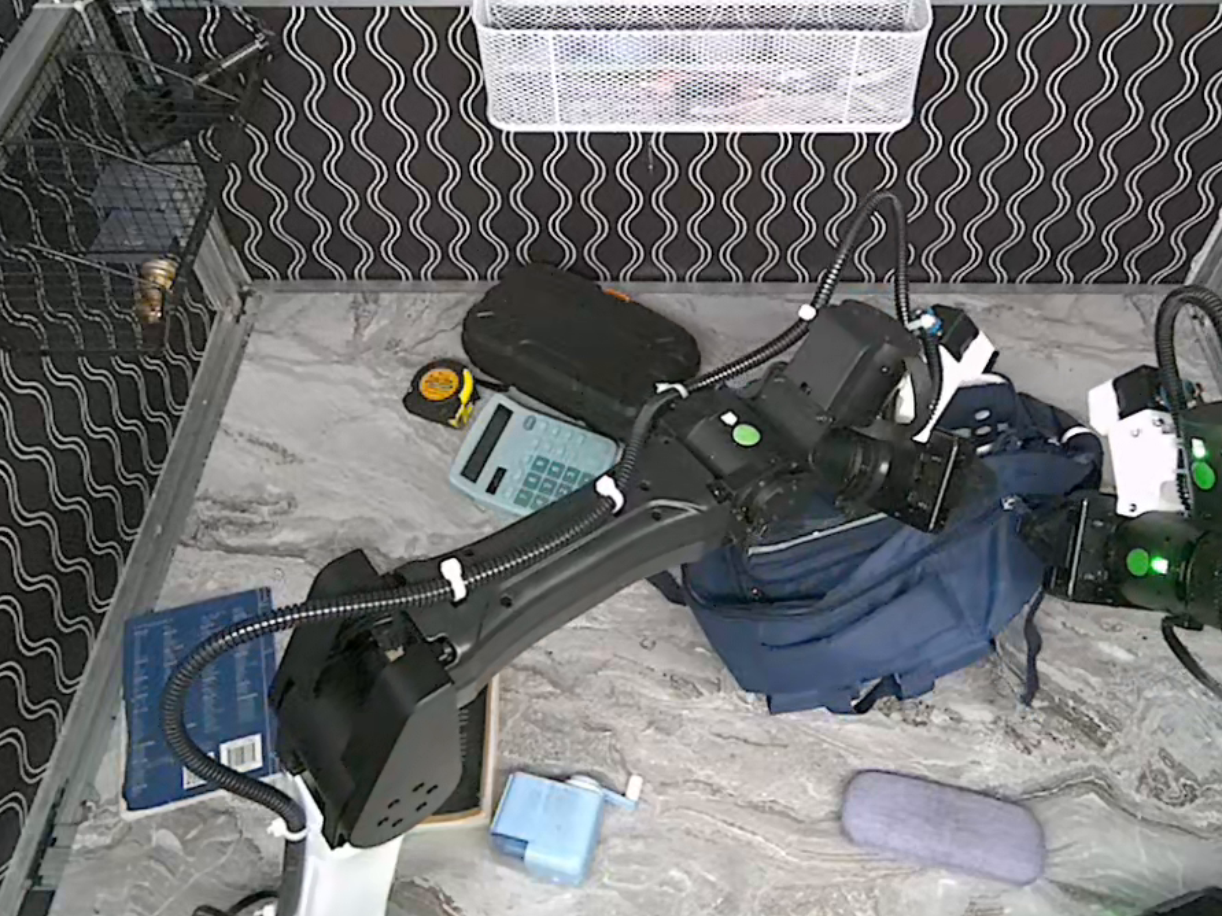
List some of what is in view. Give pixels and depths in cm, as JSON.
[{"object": "yellow black tape measure", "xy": [446, 391], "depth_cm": 109.0}, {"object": "purple glasses case", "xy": [978, 833], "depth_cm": 81.0}]
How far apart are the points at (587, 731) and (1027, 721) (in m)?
0.389
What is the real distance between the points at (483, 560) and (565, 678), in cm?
45.2
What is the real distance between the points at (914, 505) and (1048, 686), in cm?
35.6
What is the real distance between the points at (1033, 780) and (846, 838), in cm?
17.6
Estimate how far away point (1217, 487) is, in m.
0.523
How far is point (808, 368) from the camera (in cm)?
60.7
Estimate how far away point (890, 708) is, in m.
0.908
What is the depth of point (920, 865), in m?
0.814
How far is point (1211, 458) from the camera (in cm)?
51.2
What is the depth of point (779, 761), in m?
0.878
